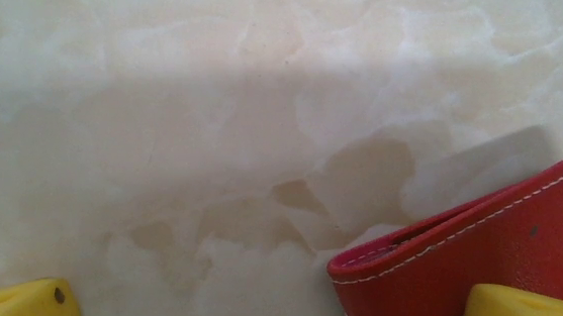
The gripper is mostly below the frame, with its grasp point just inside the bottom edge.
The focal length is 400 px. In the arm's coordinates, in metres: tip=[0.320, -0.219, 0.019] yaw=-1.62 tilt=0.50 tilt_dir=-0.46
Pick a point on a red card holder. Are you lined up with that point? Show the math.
Red card holder: pixel (524, 236)
Going straight down, the gripper lands at: (261, 291)
Error right in the image ≈ 0.061 m
Error up in the image ≈ 0.015 m
Image right, in the arm's axes = (cos(yaw), sin(yaw)) = (cos(-1.62), sin(-1.62)) = (-0.049, -0.999)
Image up, in the arm's axes = (-sin(yaw), cos(yaw)) = (0.999, -0.049)
Move = error right × image right + error up × image up = 0.061 × (-0.049, -0.999) + 0.015 × (0.999, -0.049) = (0.012, -0.062) m
Target = tip + move = (0.320, -0.219) + (0.012, -0.062) = (0.332, -0.281) m
Distance to move = √(0.012² + (-0.062)²) = 0.063 m
Lined up (within 0.02 m)? 0.063 ≥ 0.02, so no
